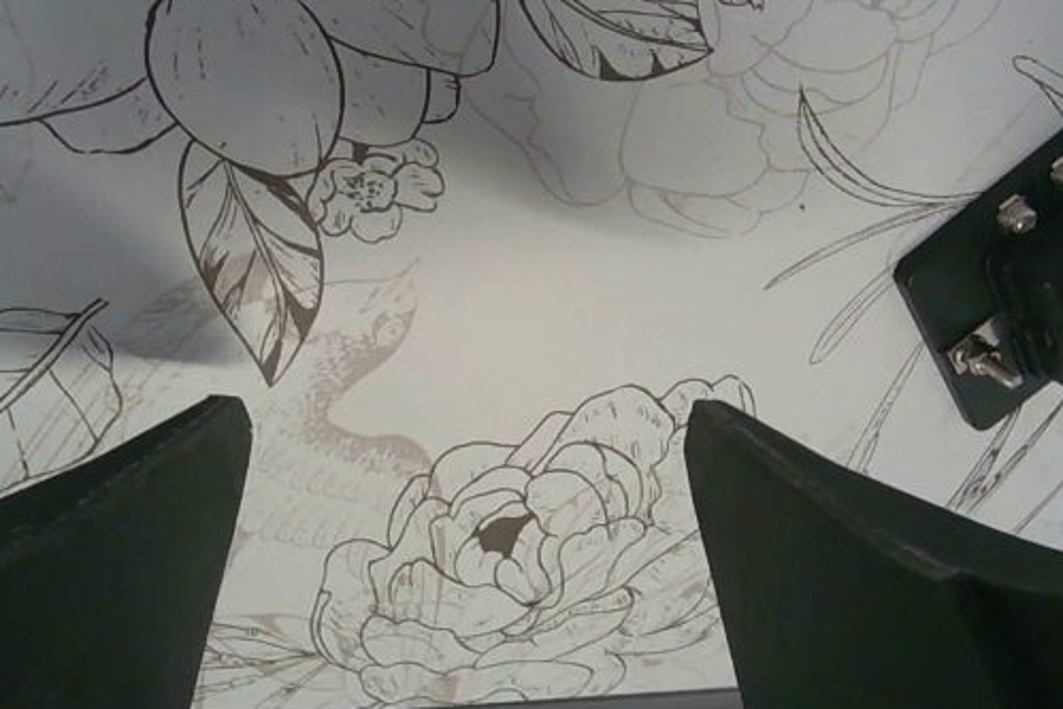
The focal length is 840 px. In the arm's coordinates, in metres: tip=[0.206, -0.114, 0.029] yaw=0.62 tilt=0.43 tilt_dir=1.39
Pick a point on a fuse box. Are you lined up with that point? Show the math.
Fuse box: pixel (1044, 286)
Going straight down, the gripper lands at: (399, 333)
Offset right in the picture ≈ 0.157 m
Offset up in the picture ≈ -0.009 m (measured parallel to the ground, though from here the point appears above the landing spot)
Picture right, in the arm's axes = (cos(yaw), sin(yaw)) = (cos(0.62), sin(0.62)) = (0.814, 0.581)
Picture up, in the arm's axes = (-sin(yaw), cos(yaw)) = (-0.581, 0.814)
Move = offset right · picture right + offset up · picture up = 0.157 · (0.814, 0.581) + (-0.009) · (-0.581, 0.814) = (0.133, 0.084) m
New position = tip + move = (0.206, -0.114) + (0.133, 0.084) = (0.339, -0.030) m
Length of the move = √(0.133² + 0.084²) = 0.157 m
Lined up (within 0.02 m)? 0.157 ≥ 0.02, so no
